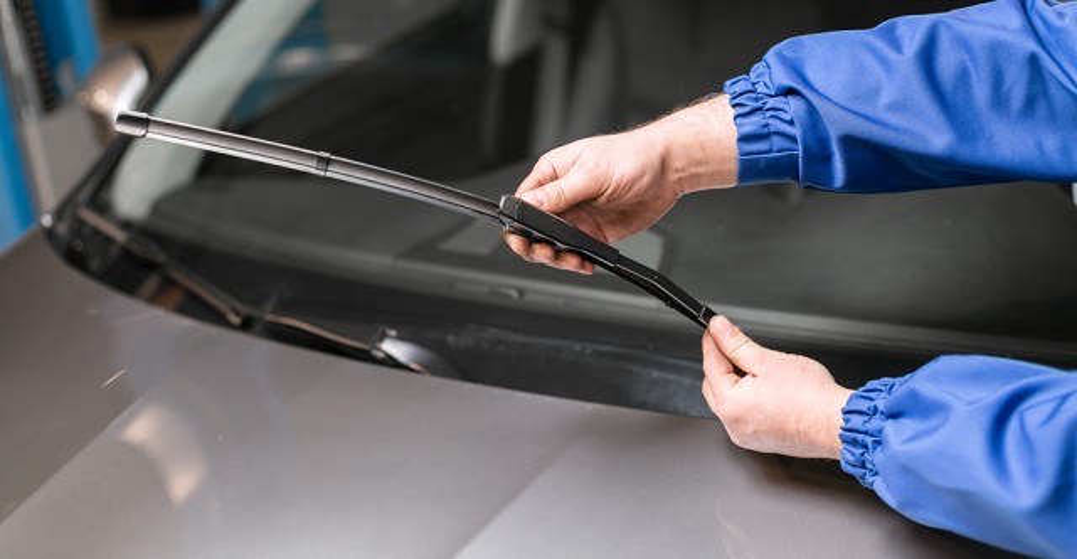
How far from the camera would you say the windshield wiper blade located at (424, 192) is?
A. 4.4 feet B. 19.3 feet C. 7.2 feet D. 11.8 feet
A.
